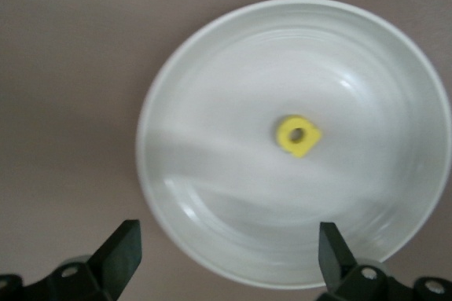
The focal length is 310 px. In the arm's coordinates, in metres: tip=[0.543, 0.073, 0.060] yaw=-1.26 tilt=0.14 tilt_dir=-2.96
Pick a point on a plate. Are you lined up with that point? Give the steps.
Plate: pixel (243, 203)
Where the gripper would land: (238, 181)
Error right in the image: about 0.003 m
Error up in the image: about -0.018 m
Image right, in the arm's axes = (cos(yaw), sin(yaw)) = (cos(-1.26), sin(-1.26)) = (0.306, -0.952)
Image up, in the arm's axes = (-sin(yaw), cos(yaw)) = (0.952, 0.306)
Move = error right * image right + error up * image up = 0.003 * (0.306, -0.952) + (-0.018) * (0.952, 0.306) = (-0.016, -0.008) m
Target = tip + move = (0.543, 0.073) + (-0.016, -0.008) = (0.527, 0.065) m
Distance to move = sqrt((-0.016)^2 + (-0.008)^2) = 0.018 m
Lined up (within 0.02 m)? 0.018 < 0.02, so yes
